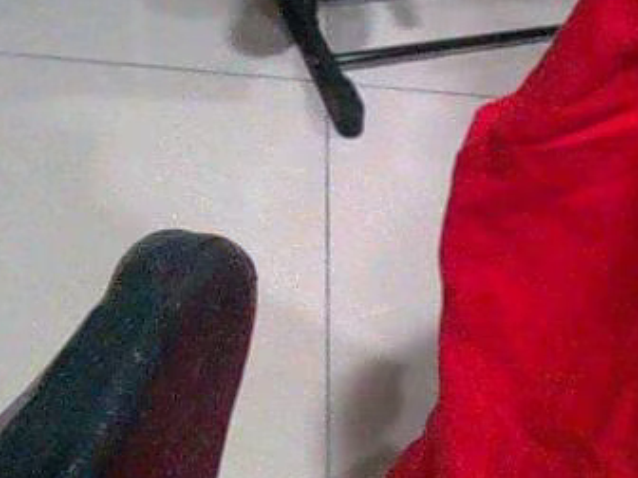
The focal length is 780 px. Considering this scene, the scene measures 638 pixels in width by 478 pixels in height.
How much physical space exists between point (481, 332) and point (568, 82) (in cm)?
13.1

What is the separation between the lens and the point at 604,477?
318 mm

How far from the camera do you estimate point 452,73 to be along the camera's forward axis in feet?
3.385

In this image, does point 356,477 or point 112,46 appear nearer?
point 356,477

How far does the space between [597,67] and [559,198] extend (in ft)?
0.195

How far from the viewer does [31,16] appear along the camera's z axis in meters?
1.019

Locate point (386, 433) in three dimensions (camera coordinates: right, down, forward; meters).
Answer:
(0.066, 0.189, 0.752)

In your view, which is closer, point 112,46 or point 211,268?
point 211,268

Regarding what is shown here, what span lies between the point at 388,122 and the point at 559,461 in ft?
2.240

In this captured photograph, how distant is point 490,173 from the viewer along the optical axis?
30.8 centimetres

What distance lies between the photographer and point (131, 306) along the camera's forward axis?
3.16 inches

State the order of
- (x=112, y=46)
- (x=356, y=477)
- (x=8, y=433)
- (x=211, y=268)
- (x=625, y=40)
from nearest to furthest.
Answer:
1. (x=8, y=433)
2. (x=211, y=268)
3. (x=625, y=40)
4. (x=356, y=477)
5. (x=112, y=46)

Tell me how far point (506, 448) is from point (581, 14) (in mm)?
195

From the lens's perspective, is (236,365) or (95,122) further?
(95,122)

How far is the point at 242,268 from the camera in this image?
0.332 feet

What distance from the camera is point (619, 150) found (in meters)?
0.288

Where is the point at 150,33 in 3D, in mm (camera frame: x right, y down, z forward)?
(-213, -265, 1022)

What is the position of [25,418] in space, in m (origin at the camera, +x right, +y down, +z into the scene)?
(-0.024, 0.015, 0.067)

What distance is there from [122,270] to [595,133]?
0.233m

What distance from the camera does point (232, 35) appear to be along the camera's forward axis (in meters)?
1.034

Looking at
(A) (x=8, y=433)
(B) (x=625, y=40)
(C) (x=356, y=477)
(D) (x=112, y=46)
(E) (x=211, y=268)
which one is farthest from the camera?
(D) (x=112, y=46)

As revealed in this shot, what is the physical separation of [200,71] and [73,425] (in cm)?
96.1

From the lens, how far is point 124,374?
70mm
